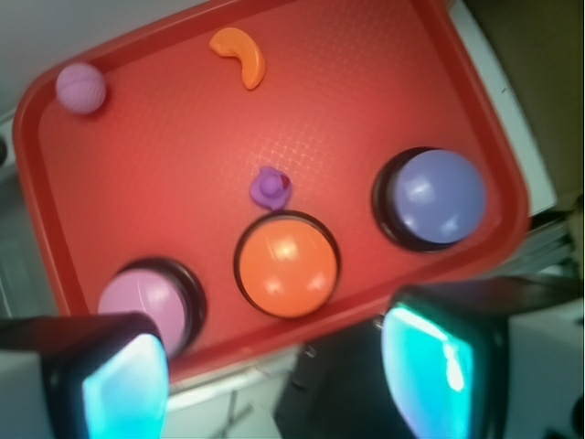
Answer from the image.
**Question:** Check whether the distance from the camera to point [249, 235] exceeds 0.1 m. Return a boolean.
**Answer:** true

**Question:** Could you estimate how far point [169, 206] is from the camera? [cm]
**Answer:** 26.0 cm

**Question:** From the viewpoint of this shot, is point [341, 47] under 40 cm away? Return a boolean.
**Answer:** true

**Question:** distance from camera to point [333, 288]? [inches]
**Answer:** 8.7 in

